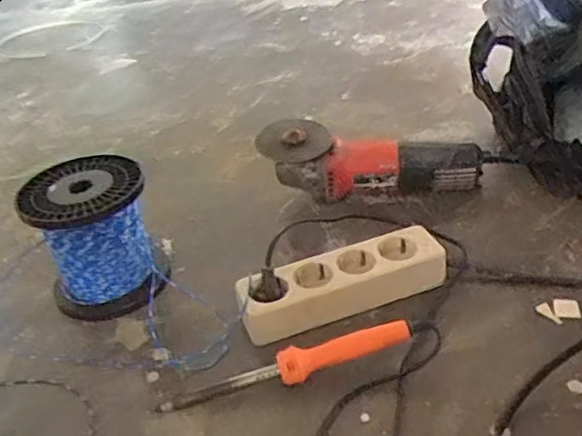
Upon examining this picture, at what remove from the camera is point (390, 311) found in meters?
0.60

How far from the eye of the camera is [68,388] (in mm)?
558

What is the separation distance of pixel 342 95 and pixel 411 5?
22.40 inches

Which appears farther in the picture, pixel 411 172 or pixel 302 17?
pixel 302 17

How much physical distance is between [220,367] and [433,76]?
723 mm

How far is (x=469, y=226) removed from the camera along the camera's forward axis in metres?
0.70

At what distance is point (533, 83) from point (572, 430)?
0.47 meters

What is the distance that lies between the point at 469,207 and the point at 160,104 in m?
0.59

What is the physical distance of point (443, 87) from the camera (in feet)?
3.38

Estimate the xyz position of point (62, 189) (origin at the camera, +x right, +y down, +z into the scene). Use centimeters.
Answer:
(-22.6, -2.8, 61.7)

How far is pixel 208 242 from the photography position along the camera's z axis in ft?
2.40

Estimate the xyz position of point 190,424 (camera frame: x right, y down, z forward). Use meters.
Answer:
(-0.082, 0.168, 0.506)

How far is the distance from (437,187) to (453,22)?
0.72 m

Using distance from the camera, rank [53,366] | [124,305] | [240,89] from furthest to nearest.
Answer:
[240,89] → [124,305] → [53,366]

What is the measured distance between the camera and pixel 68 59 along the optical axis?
136.6 cm

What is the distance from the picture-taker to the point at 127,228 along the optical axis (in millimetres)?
610

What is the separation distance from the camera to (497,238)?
67.2 cm

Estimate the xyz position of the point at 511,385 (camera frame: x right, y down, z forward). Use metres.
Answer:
(0.182, 0.138, 0.510)

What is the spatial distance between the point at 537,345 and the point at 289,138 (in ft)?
1.17

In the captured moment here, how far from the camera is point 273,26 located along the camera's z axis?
1419 mm

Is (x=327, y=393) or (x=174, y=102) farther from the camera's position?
(x=174, y=102)

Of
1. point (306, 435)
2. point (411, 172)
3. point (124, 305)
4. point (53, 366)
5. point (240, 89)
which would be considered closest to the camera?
point (306, 435)

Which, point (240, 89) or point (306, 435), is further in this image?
point (240, 89)
